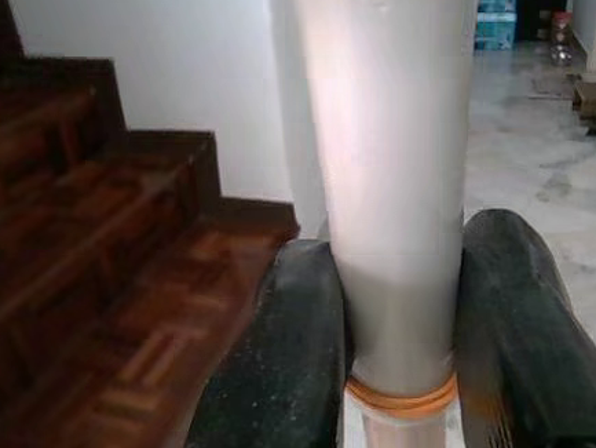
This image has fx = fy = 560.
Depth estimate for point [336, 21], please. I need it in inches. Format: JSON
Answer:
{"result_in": 2.5}
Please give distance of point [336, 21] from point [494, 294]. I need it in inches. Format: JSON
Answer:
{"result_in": 1.6}
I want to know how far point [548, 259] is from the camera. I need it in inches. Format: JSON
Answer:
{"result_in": 3.4}
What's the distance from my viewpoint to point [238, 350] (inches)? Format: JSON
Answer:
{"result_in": 2.8}
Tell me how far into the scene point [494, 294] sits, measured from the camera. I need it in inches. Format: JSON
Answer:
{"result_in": 2.9}
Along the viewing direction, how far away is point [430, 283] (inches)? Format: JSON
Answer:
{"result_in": 3.2}
